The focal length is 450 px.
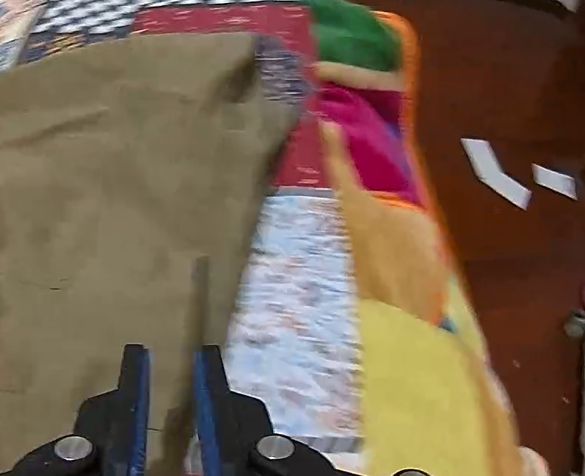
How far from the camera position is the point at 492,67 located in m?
1.352

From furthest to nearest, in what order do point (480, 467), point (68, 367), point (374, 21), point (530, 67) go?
point (530, 67) → point (374, 21) → point (480, 467) → point (68, 367)

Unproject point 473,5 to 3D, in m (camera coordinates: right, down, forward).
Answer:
(0.805, -0.925, 1.595)

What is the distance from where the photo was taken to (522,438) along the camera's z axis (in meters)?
0.738

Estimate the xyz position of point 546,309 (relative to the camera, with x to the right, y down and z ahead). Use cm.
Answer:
(57.4, 14.5, 88.1)

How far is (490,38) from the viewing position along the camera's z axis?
1460 millimetres

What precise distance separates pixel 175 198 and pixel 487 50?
1.542 metres

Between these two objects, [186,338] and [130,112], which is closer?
[186,338]

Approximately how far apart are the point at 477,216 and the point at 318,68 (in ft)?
2.506

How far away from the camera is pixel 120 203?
23.8 centimetres

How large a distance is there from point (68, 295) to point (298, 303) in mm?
114

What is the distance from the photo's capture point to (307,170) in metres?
0.301

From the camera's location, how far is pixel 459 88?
125.2 cm

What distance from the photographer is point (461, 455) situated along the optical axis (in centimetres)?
19.1

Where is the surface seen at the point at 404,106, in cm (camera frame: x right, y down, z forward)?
(11.6, -12.6, 42.6)

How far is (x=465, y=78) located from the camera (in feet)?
4.214

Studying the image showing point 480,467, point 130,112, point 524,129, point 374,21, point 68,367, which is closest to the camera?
point 68,367

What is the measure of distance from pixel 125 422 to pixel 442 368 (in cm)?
18.0

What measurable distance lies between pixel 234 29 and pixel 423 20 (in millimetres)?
1359

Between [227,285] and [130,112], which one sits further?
[130,112]

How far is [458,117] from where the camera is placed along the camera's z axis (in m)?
1.177

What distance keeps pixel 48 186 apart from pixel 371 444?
0.220 metres

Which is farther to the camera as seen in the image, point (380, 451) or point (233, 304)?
point (233, 304)
